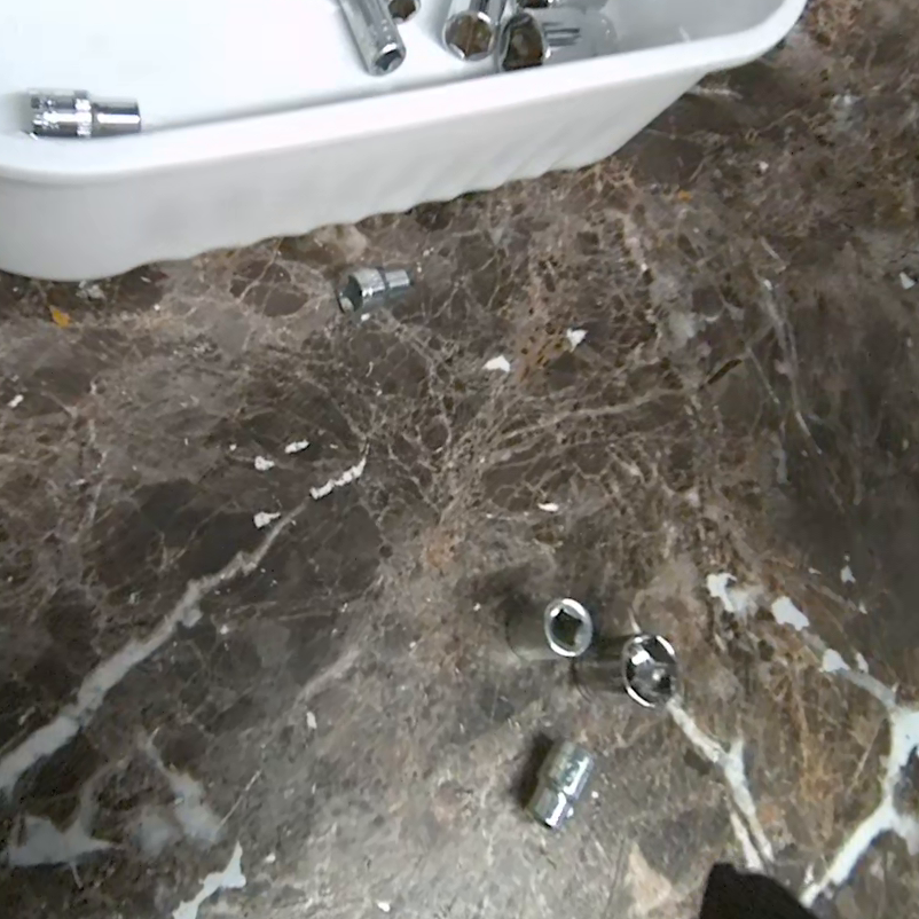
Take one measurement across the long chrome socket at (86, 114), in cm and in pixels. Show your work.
Real size ≈ 2.6 cm
Opposite edges: (30, 114), (139, 114)
Apparent size = 139 − 30 = 109 px
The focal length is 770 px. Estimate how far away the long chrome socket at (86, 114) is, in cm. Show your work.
Distance from the camera = focal length × real size ÷ apparent size = 770 × 2.6 ÷ 109 = 18.4 cm
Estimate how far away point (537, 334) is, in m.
0.226
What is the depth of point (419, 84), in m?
0.226
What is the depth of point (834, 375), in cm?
25.9
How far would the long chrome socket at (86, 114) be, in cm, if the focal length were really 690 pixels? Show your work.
Distance from the camera = focal length × real size ÷ apparent size = 690 × 2.6 ÷ 109 = 16.5 cm
